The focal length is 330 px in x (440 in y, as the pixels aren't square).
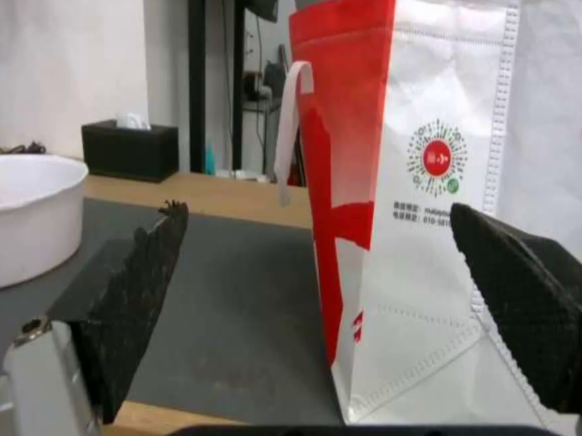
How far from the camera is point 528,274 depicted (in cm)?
8.7

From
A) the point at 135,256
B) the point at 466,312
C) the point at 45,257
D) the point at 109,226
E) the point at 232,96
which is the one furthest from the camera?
the point at 232,96

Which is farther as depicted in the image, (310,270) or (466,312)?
(310,270)

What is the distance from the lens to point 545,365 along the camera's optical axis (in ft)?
0.272

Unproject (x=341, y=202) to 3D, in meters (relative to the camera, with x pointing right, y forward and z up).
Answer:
(0.044, 0.286, 0.010)

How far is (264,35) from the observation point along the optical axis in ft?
8.629

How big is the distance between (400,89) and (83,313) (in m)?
0.228

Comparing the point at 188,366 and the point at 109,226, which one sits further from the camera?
the point at 109,226

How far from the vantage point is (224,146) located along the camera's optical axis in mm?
1487

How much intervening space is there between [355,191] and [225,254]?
0.337 m

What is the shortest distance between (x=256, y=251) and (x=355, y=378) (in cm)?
31.2

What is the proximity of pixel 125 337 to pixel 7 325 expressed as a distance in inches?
16.66

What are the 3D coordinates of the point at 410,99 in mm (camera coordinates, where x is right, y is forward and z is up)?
(91, 243, 68)

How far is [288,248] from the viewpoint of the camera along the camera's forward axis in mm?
588

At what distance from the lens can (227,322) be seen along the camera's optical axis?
420 millimetres

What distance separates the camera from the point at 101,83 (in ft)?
2.947

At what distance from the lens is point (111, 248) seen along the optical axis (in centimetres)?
10.5

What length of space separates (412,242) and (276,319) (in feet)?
0.724

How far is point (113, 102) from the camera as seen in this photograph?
0.910 metres

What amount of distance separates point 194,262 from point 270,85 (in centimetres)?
218.7

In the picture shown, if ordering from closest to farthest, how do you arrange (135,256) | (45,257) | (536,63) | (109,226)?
(135,256) → (536,63) → (45,257) → (109,226)

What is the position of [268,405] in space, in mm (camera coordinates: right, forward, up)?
(-22, 323, -139)

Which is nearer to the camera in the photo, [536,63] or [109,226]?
[536,63]
